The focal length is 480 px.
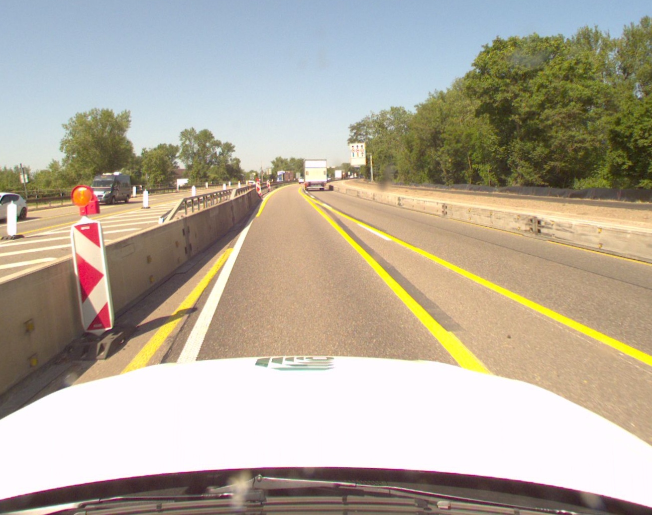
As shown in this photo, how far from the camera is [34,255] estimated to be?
42.0 feet

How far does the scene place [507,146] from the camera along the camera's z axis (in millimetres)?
33511

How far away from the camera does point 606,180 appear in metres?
24.7

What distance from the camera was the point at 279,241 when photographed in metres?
12.0

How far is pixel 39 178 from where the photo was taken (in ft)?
189

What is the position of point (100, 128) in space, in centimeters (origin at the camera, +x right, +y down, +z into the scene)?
(-2880, -1602, 5766)

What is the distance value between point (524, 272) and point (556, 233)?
3.81 m

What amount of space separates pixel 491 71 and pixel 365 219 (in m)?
19.6

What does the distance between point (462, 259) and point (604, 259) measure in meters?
2.34

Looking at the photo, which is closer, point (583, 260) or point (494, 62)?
point (583, 260)

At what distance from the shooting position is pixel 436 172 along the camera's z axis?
5229cm

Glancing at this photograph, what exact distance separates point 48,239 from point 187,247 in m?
10.1

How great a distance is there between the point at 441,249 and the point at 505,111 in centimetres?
2822

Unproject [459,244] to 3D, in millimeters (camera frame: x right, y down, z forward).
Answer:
(2882, -345, 10993)

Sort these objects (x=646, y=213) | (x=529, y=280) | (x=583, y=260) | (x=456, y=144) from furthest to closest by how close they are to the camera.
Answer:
1. (x=456, y=144)
2. (x=646, y=213)
3. (x=583, y=260)
4. (x=529, y=280)

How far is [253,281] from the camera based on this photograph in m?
7.25

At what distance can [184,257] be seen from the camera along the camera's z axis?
8.66 m

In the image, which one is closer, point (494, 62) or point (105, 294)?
point (105, 294)

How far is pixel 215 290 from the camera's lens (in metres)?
6.76

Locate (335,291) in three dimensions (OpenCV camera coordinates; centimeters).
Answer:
(10, 41, 665)

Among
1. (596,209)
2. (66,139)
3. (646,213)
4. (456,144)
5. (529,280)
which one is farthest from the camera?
(66,139)

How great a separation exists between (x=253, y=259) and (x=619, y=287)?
225 inches

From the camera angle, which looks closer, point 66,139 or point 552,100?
point 552,100
